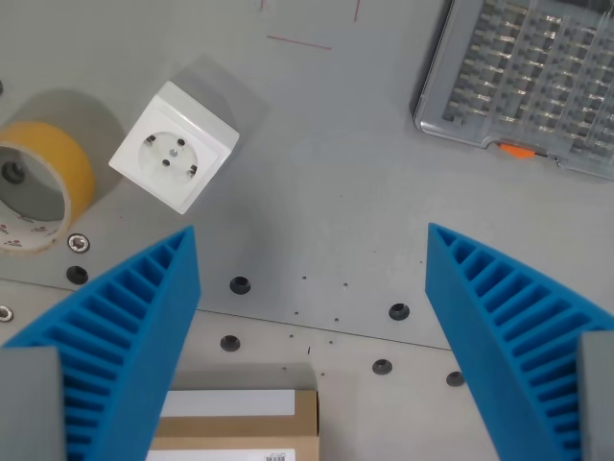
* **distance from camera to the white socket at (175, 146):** 40.8 cm
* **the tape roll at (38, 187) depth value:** 45.4 cm
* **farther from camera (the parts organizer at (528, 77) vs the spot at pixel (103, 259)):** the spot at pixel (103, 259)
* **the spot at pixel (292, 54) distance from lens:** 41.4 cm
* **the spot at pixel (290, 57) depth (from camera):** 41.5 cm
